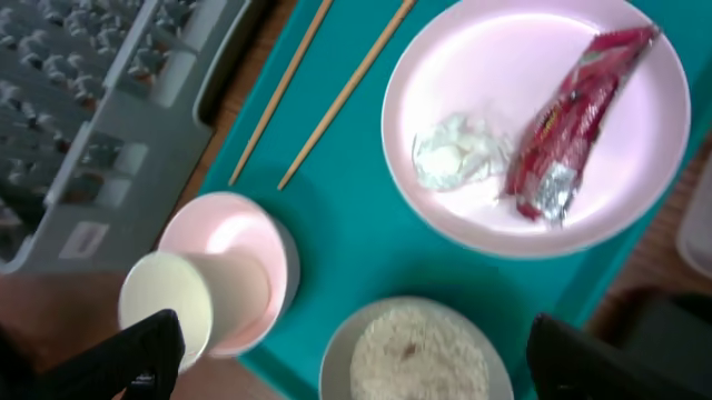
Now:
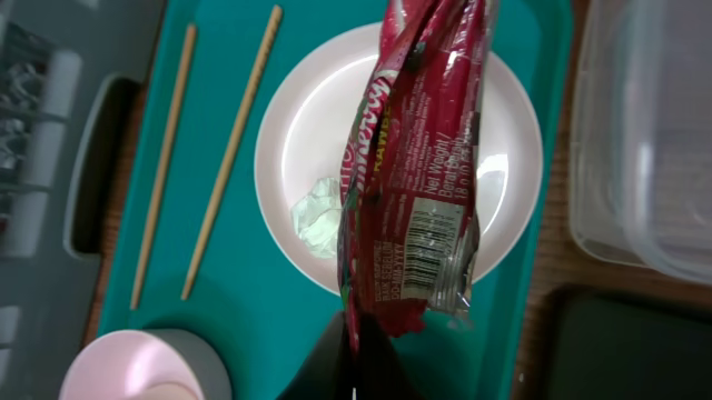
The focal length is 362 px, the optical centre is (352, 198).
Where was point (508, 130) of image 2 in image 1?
[651, 124]
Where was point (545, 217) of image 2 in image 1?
[657, 220]
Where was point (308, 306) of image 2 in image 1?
[391, 229]
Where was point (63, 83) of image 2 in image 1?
out of view
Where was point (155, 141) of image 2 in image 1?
[293, 40]
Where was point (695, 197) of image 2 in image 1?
out of view
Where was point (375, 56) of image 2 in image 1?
[538, 15]
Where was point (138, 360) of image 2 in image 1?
[226, 227]
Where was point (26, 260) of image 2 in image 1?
[163, 109]
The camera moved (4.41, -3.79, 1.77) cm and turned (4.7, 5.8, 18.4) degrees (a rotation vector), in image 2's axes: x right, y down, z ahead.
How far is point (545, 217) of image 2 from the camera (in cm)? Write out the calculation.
Match in image 1: (657, 220)
Lens distortion: small
Without the rotation = (657, 220) rotated by (-4.7, -5.8, -18.4) degrees = (596, 162)
Shift in y = 162 - 217 = -55 px
Pixels from centre = 162 - 198 = -36 px
Depth = (focal length × move down - pixels from centre × move ahead) / shift = (362 × (-3.79) - (-36) × 1.77) / (-55) = (-1371.98 - (-63.72)) / (-55) = -1308.26 / (-55) = 23.8 cm
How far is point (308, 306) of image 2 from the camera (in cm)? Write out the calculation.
Match in image 1: (391, 229)
Lens distortion: small
Without the rotation = (391, 229) rotated by (-4.7, -5.8, -18.4) degrees = (368, 250)
Shift in x = 368 - 308 = 60 px
Pixels from centre = 368 - 352 = 16 px
Depth = (focal length × move right - pixels from centre × move ahead) / shift = (362 × 4.41 - 16 × 1.77) / 60 = (1596.42 - 28.32) / 60 = 1568.1 / 60 = 26.1 cm
